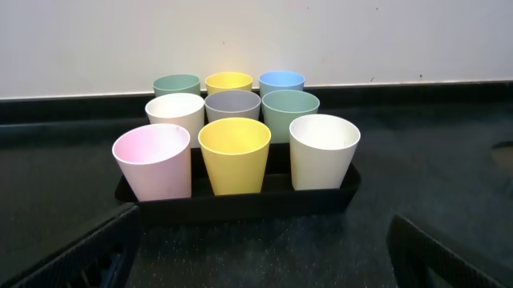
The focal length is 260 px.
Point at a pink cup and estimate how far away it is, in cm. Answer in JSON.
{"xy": [152, 148], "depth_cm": 28.9}
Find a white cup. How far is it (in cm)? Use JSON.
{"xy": [325, 135], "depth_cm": 30.8}
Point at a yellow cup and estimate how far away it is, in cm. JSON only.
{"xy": [234, 138], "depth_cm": 30.3}
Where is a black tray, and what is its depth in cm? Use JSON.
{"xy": [280, 202], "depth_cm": 27.7}
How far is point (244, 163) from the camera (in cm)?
25.1
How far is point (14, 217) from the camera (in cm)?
28.9
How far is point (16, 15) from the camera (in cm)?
38.7
